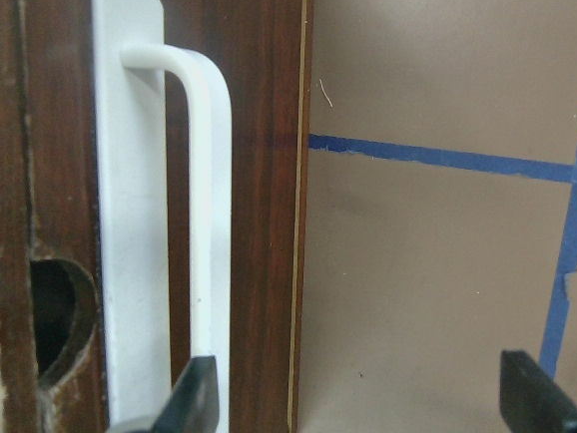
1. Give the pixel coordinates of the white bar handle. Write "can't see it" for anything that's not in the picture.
141,204
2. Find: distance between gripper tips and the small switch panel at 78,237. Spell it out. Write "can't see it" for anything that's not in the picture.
can't see it
